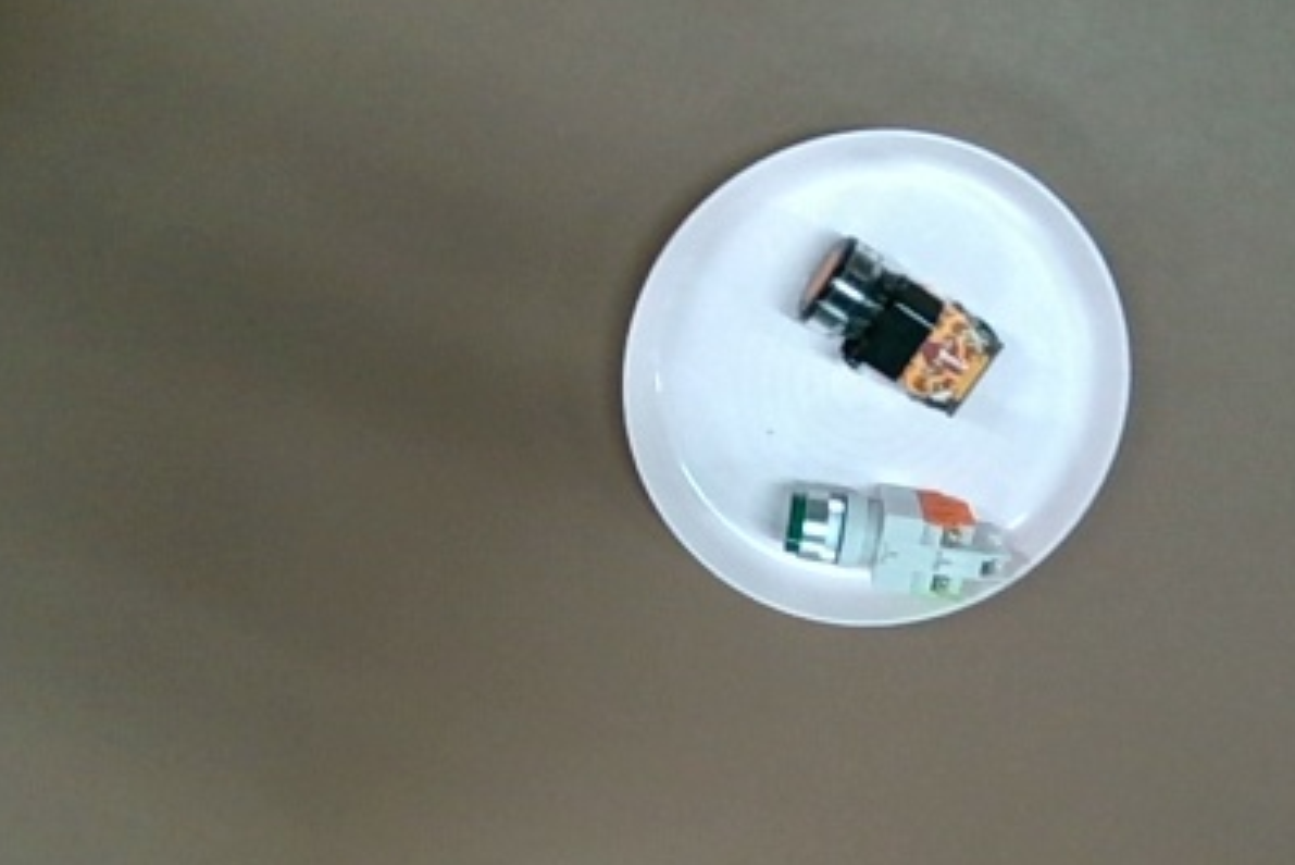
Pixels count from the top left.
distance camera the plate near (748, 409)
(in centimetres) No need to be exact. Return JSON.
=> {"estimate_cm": 48}
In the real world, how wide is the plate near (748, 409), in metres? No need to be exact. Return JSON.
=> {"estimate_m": 0.19}
